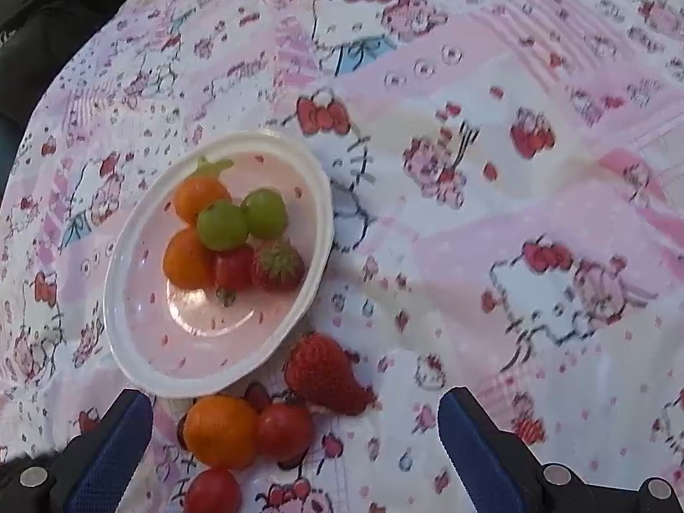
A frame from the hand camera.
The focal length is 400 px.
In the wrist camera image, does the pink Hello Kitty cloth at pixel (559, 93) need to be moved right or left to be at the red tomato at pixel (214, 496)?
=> Left
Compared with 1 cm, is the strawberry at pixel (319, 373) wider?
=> Yep
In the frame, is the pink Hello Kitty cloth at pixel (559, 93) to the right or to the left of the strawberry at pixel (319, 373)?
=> Right
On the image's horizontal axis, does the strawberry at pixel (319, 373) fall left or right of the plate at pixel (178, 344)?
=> Right
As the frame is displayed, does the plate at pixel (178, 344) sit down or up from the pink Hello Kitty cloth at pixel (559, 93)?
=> Down
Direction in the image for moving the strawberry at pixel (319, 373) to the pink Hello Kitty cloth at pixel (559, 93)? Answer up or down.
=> Up
